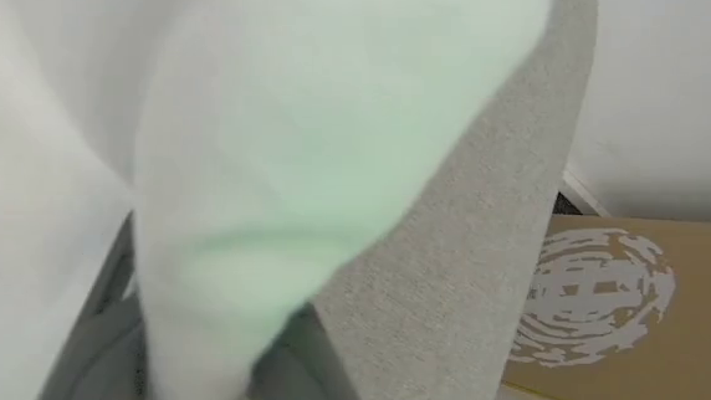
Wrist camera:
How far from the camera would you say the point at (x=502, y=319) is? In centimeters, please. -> Maybe 33.9 cm.
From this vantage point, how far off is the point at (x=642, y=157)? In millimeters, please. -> About 793 mm from the camera.
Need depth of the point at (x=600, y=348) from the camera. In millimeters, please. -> 804 mm or so.
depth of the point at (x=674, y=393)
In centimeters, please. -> Its depth is about 73.2 cm.
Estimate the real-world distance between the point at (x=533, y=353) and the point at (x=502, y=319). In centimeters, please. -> That's roughly 55.7 cm.
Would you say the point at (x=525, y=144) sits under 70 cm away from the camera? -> Yes.
